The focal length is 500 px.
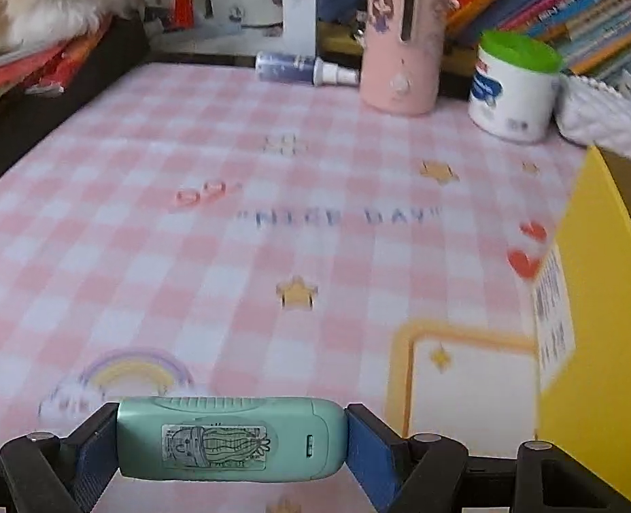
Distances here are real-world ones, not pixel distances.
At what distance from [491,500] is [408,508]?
0.03 m

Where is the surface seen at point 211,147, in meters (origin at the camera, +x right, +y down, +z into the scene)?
(-0.092, -0.098, 0.445)

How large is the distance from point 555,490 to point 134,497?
0.19 meters

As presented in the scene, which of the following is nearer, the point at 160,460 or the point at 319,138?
the point at 160,460

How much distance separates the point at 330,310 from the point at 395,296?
0.04 meters

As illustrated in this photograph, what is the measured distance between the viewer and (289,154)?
0.44m

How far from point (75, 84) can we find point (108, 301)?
0.32 meters

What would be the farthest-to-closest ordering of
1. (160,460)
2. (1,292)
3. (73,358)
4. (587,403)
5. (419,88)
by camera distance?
(419,88)
(1,292)
(73,358)
(587,403)
(160,460)

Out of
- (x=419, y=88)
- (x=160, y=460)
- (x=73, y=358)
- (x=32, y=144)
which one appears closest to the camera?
(x=160, y=460)

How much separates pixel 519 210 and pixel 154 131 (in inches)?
13.47

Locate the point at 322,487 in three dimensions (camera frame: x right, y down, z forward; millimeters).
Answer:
(6, 107, 222)

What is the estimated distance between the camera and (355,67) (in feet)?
1.90

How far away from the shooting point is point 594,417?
18.9cm

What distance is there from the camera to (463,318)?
1.024 ft

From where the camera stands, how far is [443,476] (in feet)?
0.26

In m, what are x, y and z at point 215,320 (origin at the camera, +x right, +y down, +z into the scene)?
(-0.058, 0.037, 0.295)

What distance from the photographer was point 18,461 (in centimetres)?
7.3

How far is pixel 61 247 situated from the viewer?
0.33 meters

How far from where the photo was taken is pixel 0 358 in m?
0.26

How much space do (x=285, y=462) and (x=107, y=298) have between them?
0.22m

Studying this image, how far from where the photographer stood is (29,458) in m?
0.07

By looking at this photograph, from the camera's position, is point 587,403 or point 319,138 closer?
point 587,403
